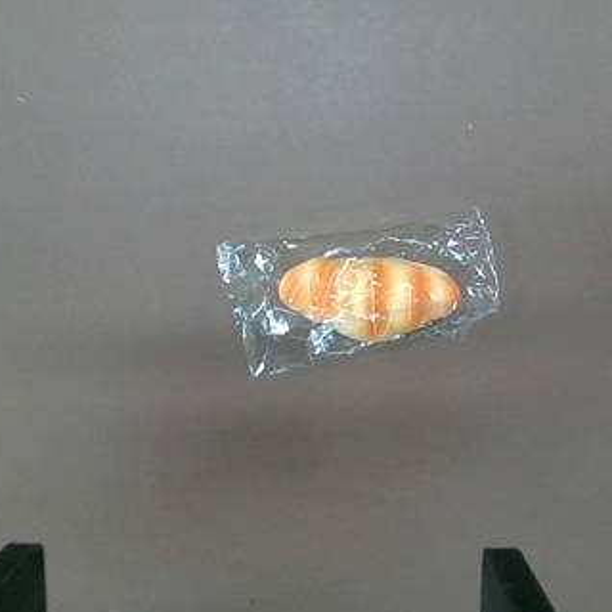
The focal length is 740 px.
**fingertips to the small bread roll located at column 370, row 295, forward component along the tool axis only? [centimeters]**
34.6 cm.

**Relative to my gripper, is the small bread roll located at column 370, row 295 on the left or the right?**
Right.

